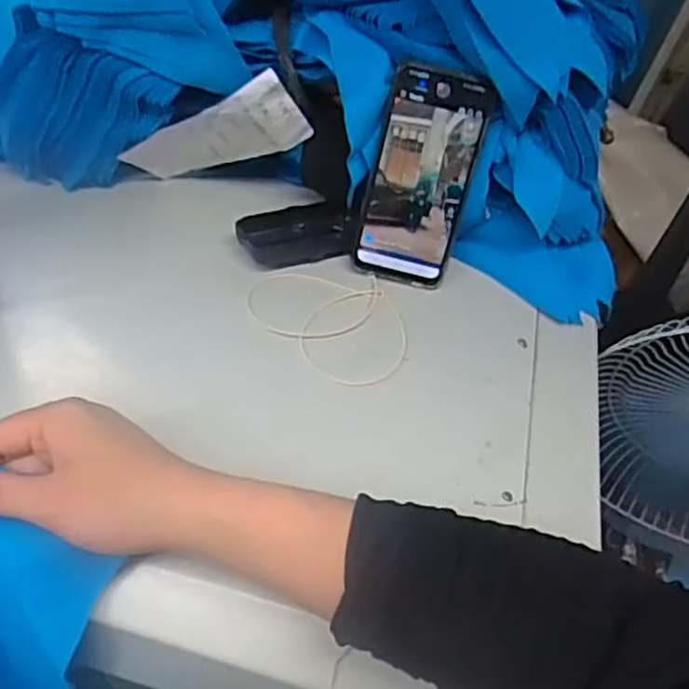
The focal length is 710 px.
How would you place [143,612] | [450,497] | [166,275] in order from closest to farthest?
1. [143,612]
2. [450,497]
3. [166,275]

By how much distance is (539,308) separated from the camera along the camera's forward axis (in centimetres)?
58.8

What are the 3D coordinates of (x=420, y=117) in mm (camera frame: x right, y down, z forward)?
(57, -171, 536)

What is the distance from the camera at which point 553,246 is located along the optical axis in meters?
0.606

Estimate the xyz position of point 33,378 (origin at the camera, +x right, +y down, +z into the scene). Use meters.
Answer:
(-0.203, 0.022, 0.464)

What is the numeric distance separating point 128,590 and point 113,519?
0.242 ft

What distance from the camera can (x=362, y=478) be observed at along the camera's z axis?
44.4cm

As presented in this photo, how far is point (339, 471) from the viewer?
0.447 meters

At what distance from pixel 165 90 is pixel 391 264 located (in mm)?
222

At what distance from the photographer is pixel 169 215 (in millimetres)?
604

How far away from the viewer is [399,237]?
569mm

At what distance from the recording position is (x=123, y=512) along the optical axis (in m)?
0.331

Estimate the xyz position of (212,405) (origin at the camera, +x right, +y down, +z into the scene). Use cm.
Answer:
(-8.7, 4.0, 46.8)

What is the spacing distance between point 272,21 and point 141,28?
0.323 ft

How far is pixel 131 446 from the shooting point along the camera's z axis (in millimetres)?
350

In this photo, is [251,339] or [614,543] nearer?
[251,339]

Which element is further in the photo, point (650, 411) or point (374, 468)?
point (650, 411)

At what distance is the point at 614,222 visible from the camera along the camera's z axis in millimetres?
2056

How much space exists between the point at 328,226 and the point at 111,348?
0.221 m

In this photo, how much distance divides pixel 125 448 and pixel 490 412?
0.257 m

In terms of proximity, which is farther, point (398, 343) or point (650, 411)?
point (650, 411)

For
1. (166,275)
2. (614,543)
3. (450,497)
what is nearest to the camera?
(450,497)

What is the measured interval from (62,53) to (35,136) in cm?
8.7
